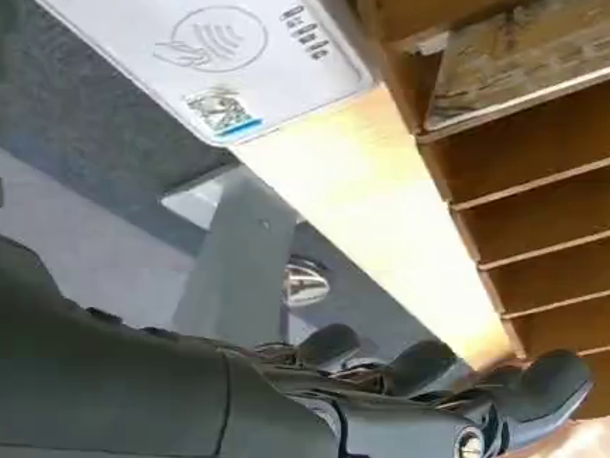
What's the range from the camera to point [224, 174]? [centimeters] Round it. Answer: 155 centimeters
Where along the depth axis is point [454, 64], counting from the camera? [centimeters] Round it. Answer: 14 centimeters
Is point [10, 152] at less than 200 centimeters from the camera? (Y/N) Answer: Y
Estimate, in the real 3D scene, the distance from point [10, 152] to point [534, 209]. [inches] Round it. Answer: 62 inches
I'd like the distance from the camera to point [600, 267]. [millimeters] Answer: 198 millimeters
